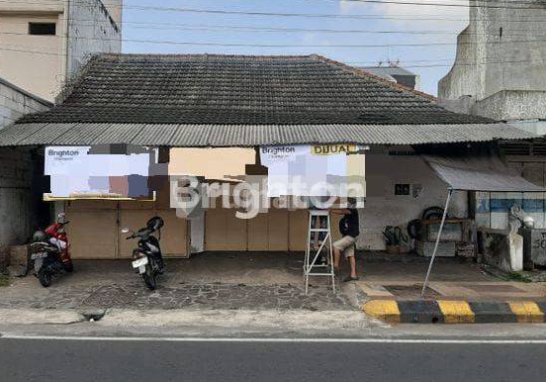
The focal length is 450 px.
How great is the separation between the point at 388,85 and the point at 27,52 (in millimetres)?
10255

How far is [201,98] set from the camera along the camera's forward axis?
1121 cm

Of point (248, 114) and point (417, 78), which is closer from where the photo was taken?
point (248, 114)

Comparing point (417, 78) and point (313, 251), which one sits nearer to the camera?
point (313, 251)

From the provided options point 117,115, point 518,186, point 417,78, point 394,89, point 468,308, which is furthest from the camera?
point 417,78

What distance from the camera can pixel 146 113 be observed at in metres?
9.96

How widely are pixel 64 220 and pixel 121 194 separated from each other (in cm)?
207

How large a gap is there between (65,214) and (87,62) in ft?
16.7

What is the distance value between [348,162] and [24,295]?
6.17 m

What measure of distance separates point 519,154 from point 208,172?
26.9ft

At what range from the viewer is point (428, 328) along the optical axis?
6255 mm

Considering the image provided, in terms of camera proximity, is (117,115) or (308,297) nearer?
(308,297)

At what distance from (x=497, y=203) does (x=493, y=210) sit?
20 centimetres

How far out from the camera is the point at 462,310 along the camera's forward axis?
665cm

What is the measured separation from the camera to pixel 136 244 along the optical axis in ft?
34.9

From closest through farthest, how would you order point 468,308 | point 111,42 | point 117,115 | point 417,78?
point 468,308 < point 117,115 < point 111,42 < point 417,78

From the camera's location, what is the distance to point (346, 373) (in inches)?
174

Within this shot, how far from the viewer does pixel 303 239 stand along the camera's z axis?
11.6 m

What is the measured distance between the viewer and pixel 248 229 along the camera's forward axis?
37.7 ft

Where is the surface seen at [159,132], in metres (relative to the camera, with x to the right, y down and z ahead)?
(-2.21, -1.15, 8.70)

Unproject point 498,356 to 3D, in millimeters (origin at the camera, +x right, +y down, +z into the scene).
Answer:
(2475, 1823, 4940)

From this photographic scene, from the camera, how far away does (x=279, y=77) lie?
1282cm

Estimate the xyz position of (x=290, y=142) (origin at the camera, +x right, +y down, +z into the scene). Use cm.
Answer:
(31, -88, 810)
